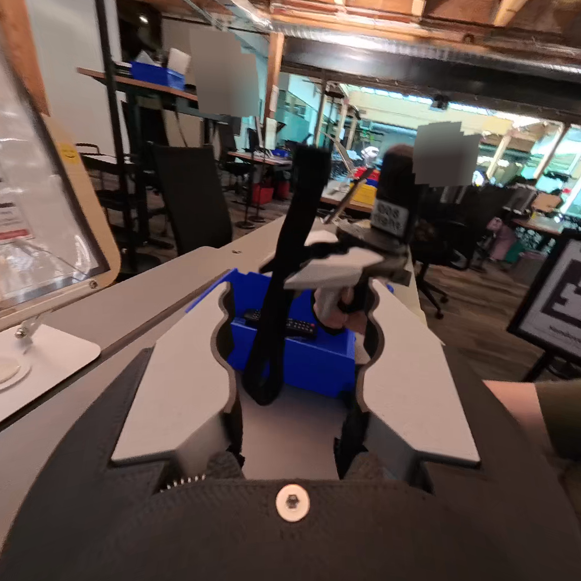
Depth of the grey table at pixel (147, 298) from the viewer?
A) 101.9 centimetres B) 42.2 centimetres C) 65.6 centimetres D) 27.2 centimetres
C
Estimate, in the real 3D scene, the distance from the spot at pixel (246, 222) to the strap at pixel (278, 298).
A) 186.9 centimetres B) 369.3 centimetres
B
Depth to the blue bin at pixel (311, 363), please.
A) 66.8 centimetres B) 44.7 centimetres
B
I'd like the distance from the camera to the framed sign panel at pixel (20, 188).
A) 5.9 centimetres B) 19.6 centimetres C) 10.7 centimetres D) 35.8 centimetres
D
